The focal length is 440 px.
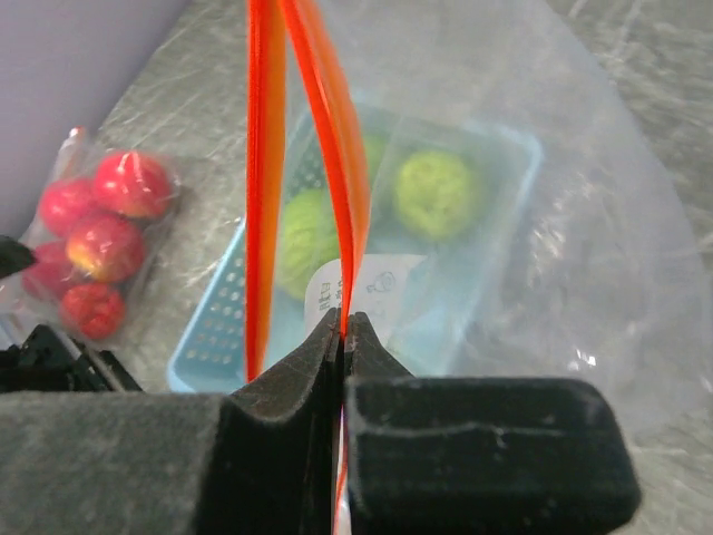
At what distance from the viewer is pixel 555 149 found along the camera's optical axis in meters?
0.390

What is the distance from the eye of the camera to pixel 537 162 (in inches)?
12.11

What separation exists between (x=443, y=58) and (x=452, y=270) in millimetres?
235

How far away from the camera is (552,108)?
40.2 cm

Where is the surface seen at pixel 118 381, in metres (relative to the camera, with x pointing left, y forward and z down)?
(0.277, 0.489, 0.132)

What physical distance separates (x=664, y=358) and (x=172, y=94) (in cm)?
63.0

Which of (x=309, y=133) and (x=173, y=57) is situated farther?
(x=173, y=57)

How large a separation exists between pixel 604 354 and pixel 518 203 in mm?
138

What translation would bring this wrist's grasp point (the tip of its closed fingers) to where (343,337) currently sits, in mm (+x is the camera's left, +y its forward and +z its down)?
(2, -36, 2)

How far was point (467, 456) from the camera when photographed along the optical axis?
0.031m

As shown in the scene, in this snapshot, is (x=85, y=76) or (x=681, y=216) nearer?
(x=681, y=216)

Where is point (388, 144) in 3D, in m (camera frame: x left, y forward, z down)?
(-0.021, 0.387, -0.106)

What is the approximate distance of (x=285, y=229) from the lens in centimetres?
35.2

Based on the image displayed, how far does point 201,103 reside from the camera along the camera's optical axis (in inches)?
22.28

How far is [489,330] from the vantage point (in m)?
0.367

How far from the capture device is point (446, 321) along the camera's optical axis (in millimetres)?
373

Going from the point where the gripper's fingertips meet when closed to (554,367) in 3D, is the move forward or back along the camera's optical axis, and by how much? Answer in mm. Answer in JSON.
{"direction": "forward", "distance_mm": 194}

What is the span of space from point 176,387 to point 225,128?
1.059 feet

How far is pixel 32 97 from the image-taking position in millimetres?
574

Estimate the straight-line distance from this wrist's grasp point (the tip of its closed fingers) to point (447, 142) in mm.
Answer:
244

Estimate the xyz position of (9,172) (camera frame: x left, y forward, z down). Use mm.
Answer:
(492, 600, -127)

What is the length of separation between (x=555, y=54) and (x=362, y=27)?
21.9 cm

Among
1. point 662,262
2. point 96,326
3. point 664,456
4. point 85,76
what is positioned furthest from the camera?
point 85,76

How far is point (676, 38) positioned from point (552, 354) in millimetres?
300

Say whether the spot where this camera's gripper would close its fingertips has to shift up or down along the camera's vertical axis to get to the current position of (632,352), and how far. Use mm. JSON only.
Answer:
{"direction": "down", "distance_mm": 50}

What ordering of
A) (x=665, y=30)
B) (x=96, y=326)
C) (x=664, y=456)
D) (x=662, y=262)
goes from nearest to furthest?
(x=664, y=456) < (x=662, y=262) < (x=665, y=30) < (x=96, y=326)

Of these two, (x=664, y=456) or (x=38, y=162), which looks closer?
(x=664, y=456)
